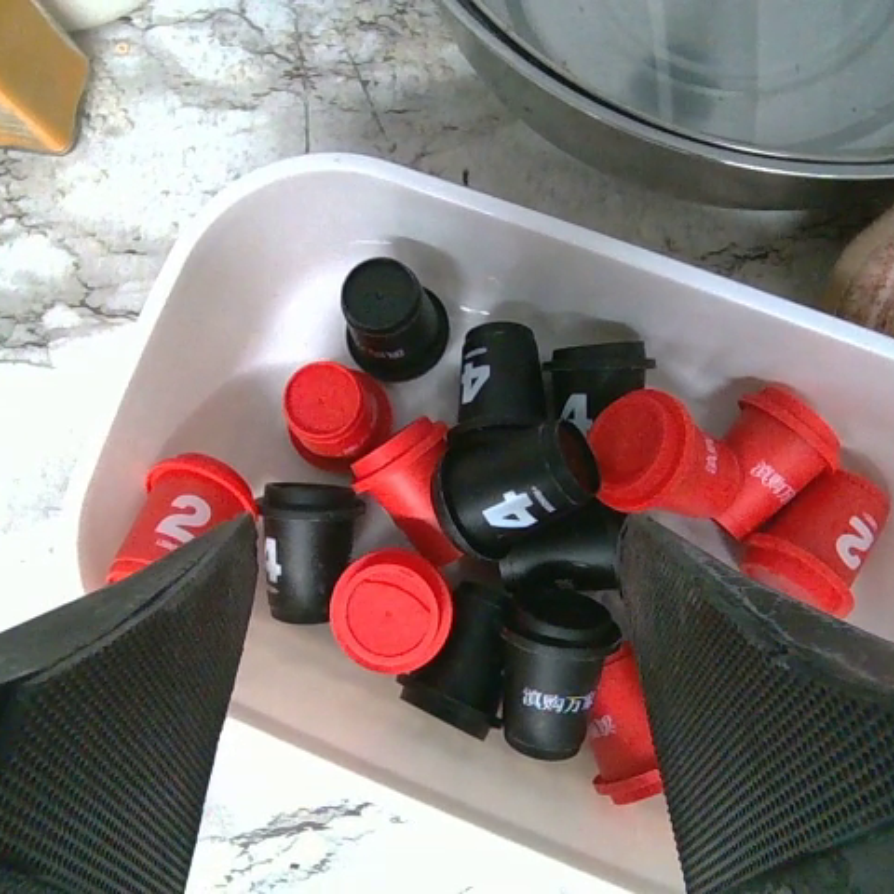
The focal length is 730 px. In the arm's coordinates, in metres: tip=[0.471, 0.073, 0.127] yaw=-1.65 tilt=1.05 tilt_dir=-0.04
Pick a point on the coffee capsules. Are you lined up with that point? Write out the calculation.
Coffee capsules: pixel (514, 488)
Going straight down, the gripper lands at: (449, 553)
Gap right in the picture ≈ 0.021 m
Gap up in the picture ≈ 0.016 m
Picture right, in the arm's axes = (cos(yaw), sin(yaw)) = (cos(-1.65), sin(-1.65)) = (-0.079, -0.997)
Picture up, in the arm's axes = (-sin(yaw), cos(yaw)) = (0.997, -0.079)
Move = gap right · picture right + gap up · picture up = 0.021 · (-0.079, -0.997) + 0.016 · (0.997, -0.079) = (0.014, -0.022) m
New position = tip + move = (0.471, 0.073) + (0.014, -0.022) = (0.485, 0.051) m
Distance to move = √(0.014² + (-0.022)²) = 0.026 m
Lined up (within 0.02 m)? 0.026 ≥ 0.02, so no
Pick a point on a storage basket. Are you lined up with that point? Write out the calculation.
Storage basket: pixel (203, 280)
Going straight down, the gripper lands at: (449, 553)
Gap right in the picture ≈ -0.072 m
Gap up in the picture ≈ 0.080 m
Picture right, in the arm's axes = (cos(yaw), sin(yaw)) = (cos(-1.65), sin(-1.65)) = (-0.079, -0.997)
Picture up, in the arm's axes = (-sin(yaw), cos(yaw)) = (0.997, -0.079)
Move = gap right · picture right + gap up · picture up = -0.072 · (-0.079, -0.997) + 0.080 · (0.997, -0.079) = (0.085, 0.065) m
New position = tip + move = (0.471, 0.073) + (0.085, 0.065) = (0.556, 0.138) m
Distance to move = √(0.085² + 0.065²) = 0.107 m
Lined up (within 0.02 m)? 0.107 ≥ 0.02, so no
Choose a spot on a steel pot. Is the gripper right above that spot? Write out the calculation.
Steel pot: pixel (744, 95)
Going straight down, the gripper lands at: (449, 553)
Gap right in the picture ≈ 0.110 m
Gap up in the picture ≈ 0.169 m
Picture right, in the arm's axes = (cos(yaw), sin(yaw)) = (cos(-1.65), sin(-1.65)) = (-0.079, -0.997)
Picture up, in the arm's axes = (-sin(yaw), cos(yaw)) = (0.997, -0.079)
Move = gap right · picture right + gap up · picture up = 0.110 · (-0.079, -0.997) + 0.169 · (0.997, -0.079) = (0.160, -0.123) m
New position = tip + move = (0.471, 0.073) + (0.160, -0.123) = (0.631, -0.050) m
Distance to move = √(0.160² + (-0.123)²) = 0.202 m
Lined up (within 0.02 m)? 0.202 ≥ 0.02, so no
